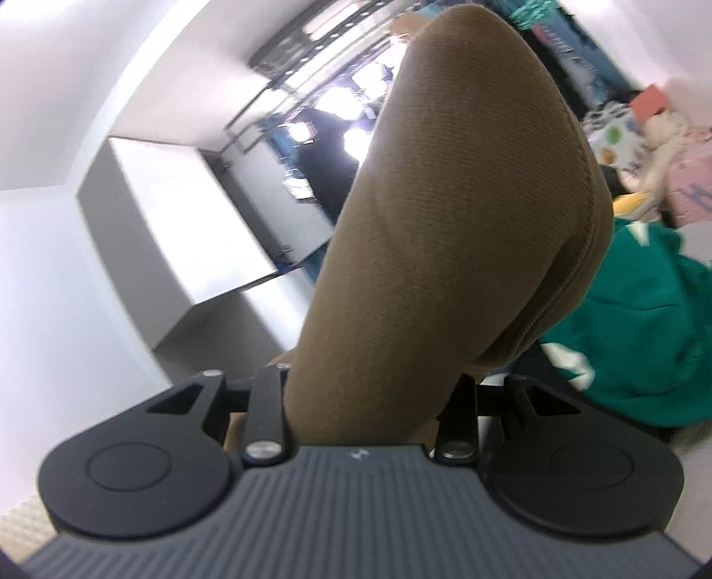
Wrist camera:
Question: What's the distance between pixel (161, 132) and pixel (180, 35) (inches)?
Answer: roughly 31.0in

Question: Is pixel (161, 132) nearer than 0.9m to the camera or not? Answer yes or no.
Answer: No

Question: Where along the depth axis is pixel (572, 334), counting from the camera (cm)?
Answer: 37.7cm, roughly.

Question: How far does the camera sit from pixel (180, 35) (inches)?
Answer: 46.7in from the camera.

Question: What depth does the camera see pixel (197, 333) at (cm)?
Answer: 186.1cm, roughly.

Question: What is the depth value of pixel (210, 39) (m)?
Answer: Somewhere near 1.355m.

